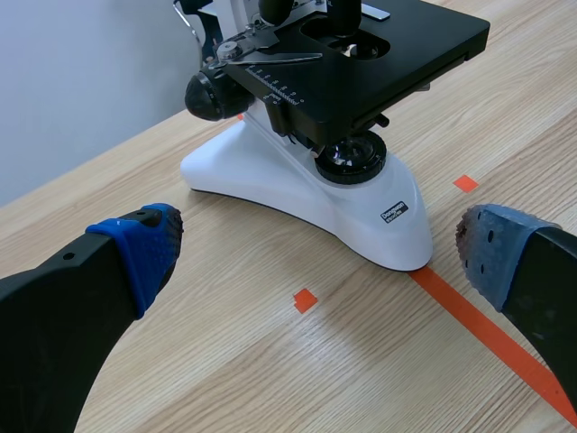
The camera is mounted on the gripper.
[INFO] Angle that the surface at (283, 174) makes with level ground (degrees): 28 deg
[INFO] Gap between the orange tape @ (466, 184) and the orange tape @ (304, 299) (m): 0.196m
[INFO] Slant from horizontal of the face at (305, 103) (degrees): 3 deg
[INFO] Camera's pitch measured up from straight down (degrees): 40 deg
